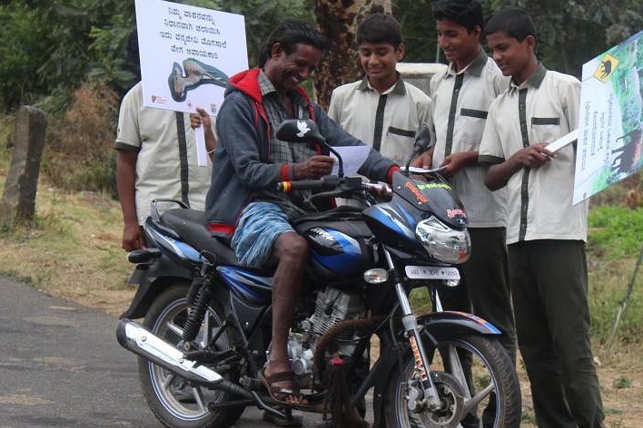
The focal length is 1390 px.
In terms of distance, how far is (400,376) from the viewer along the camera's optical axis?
5815 mm

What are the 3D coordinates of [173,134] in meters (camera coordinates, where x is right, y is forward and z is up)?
(-0.78, 7.36, 0.42)

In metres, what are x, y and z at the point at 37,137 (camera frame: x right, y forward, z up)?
(-2.77, 13.61, 0.75)

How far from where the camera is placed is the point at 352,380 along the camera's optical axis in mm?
5956

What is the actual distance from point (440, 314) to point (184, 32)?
103 inches

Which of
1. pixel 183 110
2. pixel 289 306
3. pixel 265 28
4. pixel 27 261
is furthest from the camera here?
pixel 265 28

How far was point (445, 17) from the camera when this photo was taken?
643 cm

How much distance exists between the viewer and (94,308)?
34.0 feet

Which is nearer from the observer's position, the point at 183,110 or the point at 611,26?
the point at 183,110

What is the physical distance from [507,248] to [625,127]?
2.58 feet

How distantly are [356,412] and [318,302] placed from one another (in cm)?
61

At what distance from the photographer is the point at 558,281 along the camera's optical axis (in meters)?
6.09

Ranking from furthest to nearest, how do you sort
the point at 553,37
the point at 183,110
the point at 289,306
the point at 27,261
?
the point at 553,37 > the point at 27,261 > the point at 183,110 > the point at 289,306

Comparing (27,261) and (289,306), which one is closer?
(289,306)

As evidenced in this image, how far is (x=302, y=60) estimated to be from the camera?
20.2ft

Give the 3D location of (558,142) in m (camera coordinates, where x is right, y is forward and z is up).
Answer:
(1.05, 6.12, 0.31)

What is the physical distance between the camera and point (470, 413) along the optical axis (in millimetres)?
5650

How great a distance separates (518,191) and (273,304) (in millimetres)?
1235

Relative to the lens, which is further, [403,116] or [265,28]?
[265,28]

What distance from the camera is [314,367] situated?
5860 mm

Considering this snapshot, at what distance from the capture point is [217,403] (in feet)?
20.8

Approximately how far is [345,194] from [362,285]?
1.29 feet

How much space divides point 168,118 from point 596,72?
7.72 feet
